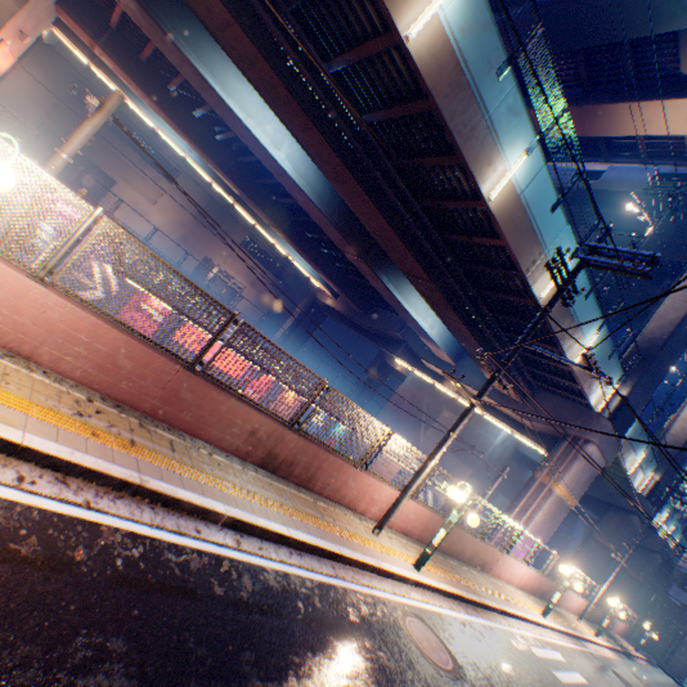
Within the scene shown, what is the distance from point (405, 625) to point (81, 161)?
163ft

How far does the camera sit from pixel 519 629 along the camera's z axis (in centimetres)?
1296

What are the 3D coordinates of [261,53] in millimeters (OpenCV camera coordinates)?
(-2165, -7743, 10980)

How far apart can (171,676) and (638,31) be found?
2700 centimetres

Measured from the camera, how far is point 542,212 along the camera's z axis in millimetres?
13714

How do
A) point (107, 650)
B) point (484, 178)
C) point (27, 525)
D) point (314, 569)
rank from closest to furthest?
1. point (107, 650)
2. point (27, 525)
3. point (314, 569)
4. point (484, 178)

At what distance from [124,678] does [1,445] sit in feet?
8.43

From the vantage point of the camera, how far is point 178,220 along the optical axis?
46.2m

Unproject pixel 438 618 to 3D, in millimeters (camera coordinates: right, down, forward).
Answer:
(2056, 5935, 8898)

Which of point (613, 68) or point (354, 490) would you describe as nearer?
point (354, 490)

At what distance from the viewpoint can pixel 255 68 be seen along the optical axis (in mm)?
11838

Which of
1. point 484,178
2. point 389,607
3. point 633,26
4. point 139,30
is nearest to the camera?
point 389,607

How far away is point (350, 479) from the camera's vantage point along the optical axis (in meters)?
10.1

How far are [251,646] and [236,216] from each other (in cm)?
4978

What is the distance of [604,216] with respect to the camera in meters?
29.4

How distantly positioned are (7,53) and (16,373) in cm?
2304

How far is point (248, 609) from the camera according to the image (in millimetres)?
4876

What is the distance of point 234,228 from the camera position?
163 feet

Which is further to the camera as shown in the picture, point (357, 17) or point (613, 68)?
point (613, 68)

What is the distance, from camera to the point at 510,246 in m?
13.5

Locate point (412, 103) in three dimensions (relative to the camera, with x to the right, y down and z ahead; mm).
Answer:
(1840, -6368, 10846)

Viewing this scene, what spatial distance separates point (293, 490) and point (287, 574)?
108 inches

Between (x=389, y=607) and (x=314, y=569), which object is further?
(x=389, y=607)
